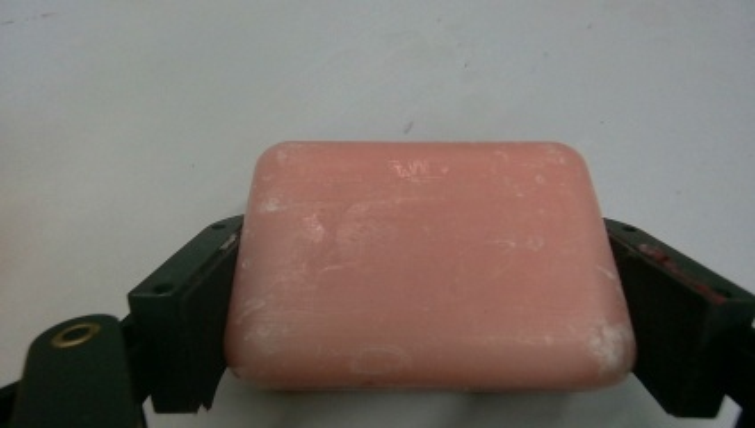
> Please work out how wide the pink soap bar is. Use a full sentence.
The real-world width of the pink soap bar is close to 4.7 centimetres.
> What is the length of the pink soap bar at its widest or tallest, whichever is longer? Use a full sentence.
The longest visible dimension of the pink soap bar is 7.0 centimetres.
